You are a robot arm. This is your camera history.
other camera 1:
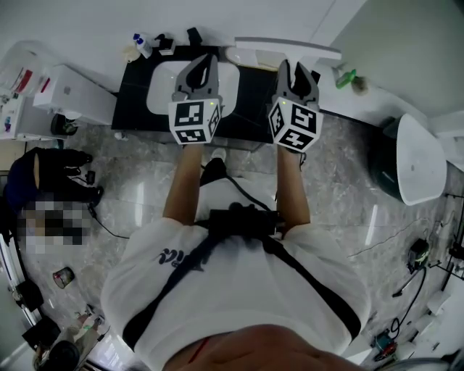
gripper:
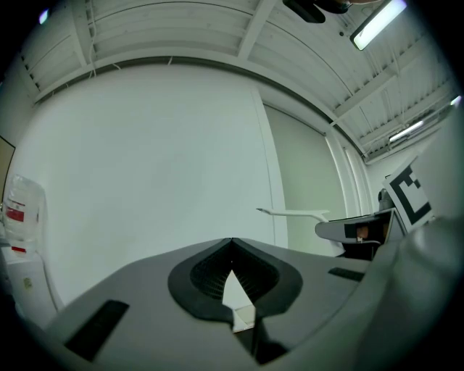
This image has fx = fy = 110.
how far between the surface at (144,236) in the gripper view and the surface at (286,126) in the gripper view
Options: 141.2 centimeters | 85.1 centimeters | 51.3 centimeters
141.2 centimeters
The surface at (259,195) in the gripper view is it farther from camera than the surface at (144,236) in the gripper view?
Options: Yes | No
Yes
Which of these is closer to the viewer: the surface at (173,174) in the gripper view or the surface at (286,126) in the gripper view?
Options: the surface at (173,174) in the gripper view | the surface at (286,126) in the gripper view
the surface at (173,174) in the gripper view
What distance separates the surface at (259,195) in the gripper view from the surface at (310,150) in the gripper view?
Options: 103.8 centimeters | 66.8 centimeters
103.8 centimeters
